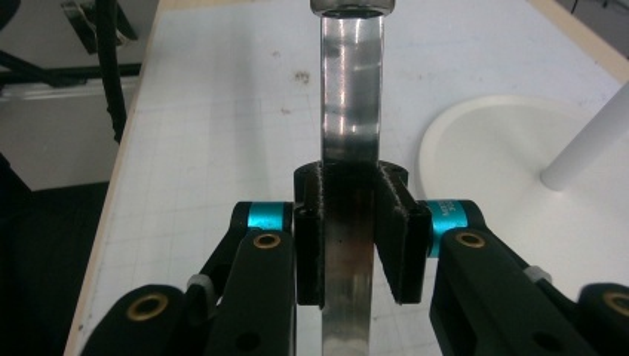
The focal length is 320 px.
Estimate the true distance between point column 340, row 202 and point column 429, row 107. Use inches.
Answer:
10 inches.
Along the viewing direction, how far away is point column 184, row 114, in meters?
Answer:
0.31 meters.
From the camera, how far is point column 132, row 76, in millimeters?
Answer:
1308 millimeters.
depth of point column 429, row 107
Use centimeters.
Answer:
32 centimeters.
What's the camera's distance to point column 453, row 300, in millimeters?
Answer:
66 millimeters.
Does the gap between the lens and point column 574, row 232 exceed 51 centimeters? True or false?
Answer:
False.
